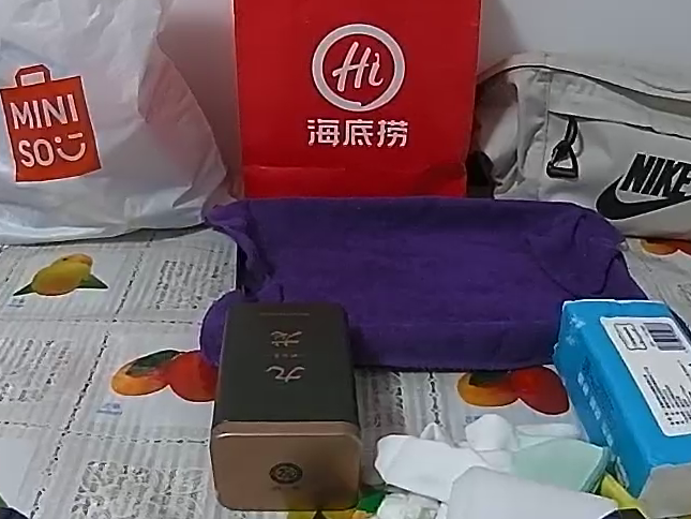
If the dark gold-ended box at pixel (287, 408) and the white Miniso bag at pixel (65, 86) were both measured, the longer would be the white Miniso bag.
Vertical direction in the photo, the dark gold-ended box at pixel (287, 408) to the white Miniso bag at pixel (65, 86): up.
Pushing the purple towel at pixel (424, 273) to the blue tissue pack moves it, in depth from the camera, closer
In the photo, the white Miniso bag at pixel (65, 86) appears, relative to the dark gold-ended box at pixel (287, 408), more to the left.
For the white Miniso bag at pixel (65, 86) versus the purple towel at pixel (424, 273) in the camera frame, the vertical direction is up.
